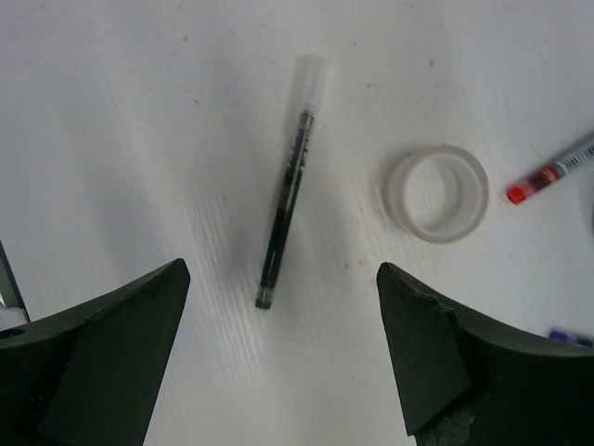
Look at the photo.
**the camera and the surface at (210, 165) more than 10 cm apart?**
yes

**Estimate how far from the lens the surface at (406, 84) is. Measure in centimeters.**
19.8 cm

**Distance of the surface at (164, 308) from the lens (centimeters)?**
12.1 cm

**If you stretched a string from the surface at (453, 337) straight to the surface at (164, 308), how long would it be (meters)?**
0.089 m

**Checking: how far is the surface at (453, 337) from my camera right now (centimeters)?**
7.8 cm

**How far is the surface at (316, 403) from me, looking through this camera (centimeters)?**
22.0 cm

